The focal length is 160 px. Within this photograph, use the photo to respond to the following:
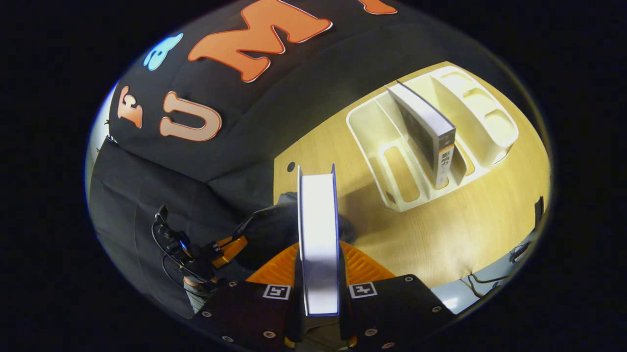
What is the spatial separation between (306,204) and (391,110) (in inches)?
12.97

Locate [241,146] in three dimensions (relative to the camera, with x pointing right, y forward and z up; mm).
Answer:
(-375, 722, 193)

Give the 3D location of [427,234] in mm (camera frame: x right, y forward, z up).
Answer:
(272, 287, -149)

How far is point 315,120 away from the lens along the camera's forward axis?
665 mm

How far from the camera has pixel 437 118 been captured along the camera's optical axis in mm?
137

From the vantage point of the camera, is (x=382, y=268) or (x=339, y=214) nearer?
(x=382, y=268)

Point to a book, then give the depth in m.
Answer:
[319, 235], 0.128 m

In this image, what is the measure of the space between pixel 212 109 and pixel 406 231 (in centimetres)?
78.0

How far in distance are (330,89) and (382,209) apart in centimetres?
50.9

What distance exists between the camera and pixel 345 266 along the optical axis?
3.73 inches

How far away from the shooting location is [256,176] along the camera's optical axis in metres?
1.00

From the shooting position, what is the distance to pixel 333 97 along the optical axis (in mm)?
543

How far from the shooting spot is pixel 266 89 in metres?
0.45

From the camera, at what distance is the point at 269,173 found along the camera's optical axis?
0.99 m

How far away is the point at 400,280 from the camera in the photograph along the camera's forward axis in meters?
0.06

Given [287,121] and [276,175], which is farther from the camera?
[276,175]

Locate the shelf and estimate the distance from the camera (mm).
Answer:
(392, 146), 416 mm

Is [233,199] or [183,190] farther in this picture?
[233,199]

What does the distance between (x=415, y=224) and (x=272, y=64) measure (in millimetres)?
658
